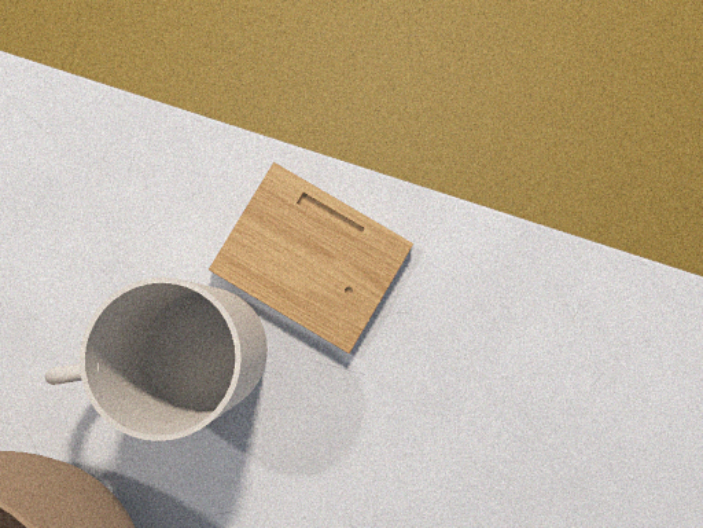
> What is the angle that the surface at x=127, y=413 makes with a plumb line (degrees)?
0 degrees.
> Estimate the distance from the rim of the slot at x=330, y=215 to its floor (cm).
0.4cm.
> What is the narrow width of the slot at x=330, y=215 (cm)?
0.9cm.
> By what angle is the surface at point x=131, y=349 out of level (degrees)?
90 degrees.
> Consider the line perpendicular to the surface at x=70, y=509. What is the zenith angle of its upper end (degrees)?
87 degrees.
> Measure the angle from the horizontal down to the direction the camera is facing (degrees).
85 degrees.
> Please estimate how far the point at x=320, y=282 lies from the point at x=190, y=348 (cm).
10.1cm.
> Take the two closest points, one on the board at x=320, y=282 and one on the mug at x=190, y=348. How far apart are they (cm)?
0.6cm.
